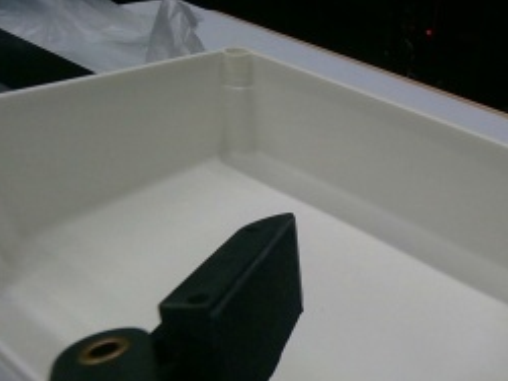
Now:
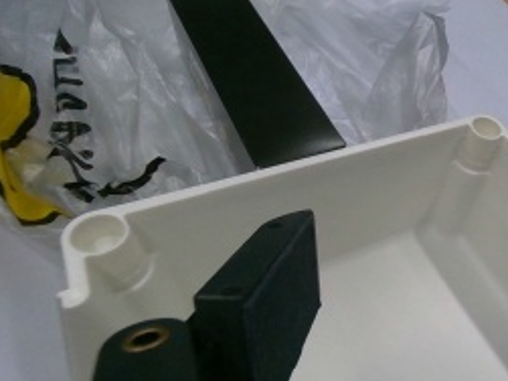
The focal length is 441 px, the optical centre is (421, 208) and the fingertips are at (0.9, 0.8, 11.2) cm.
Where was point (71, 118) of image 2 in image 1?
out of view
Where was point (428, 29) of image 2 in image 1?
[174, 4]
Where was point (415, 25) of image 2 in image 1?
[163, 6]
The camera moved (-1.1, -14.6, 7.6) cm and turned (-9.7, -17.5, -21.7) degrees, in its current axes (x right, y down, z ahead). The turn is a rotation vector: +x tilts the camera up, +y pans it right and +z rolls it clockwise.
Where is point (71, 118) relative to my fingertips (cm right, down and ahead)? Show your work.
Match in image 1: out of view, so can't triangulate
Depth by eye ≈ 24.0 cm
Right of the camera ≈ -19.2 cm
Down from the camera ≈ -4.9 cm
Offset = (right, down, depth) − fingertips = (-19.2, -4.9, 24.0) − (0.9, 0.8, 11.2) = (-20.1, -5.7, 12.8) cm
Between the fingers? no
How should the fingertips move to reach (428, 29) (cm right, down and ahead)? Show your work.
Match in image 1: (174, 4)
Lens distortion: small
With the camera's turn undone = (174, 4) rotated by (9.7, 17.5, 21.7) degrees = (414, -126)
Disparity in y = -126 − 29 = -155 px
Pixels from centre = -126 − 208 = -334 px
Depth = (focal length × move down − pixels from centre × move ahead) / disparity = (441 × (-14.6) − (-334) × 7.6) / (-155) = (-6438.6 − (-2538.4)) / (-155) = -3900.2 / (-155) = 25.2 cm
Right of the camera = (x − centre x) × depth / focal length = (428 − 421) × 25.2 / 441 = 0.4 cm
Down from the camera = (y − centre y) × depth / focal length = (29 − 208) × 25.2 / 441 = -10.2 cm
Offset = (right, down, depth) − fingertips = (0.4, -10.2, 25.2) − (0.9, 0.8, 11.2) = (-0.5, -11.0, 14.0) cm
Between the fingers? no
